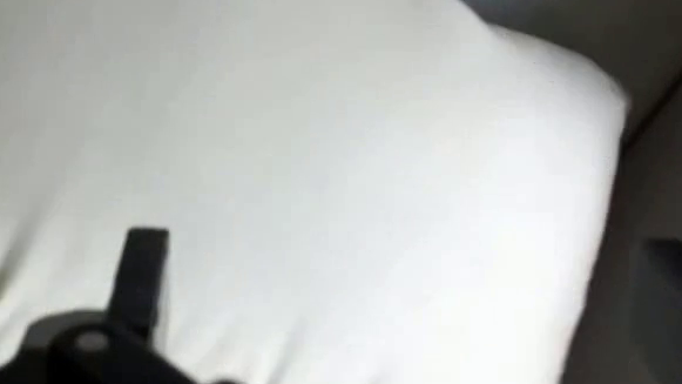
Depth check: which is nearer the camera, the point at [315, 121] or the point at [620, 352]? Tell me briefly. Answer: Going with the point at [315, 121].
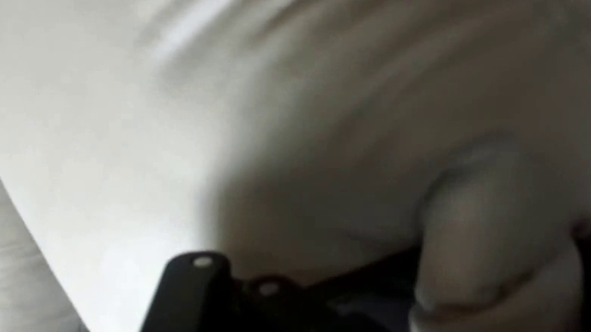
Depth check: which is nearer the camera, the point at [328, 125] or the point at [203, 106]? Tell me briefly. Answer: Going with the point at [328, 125].
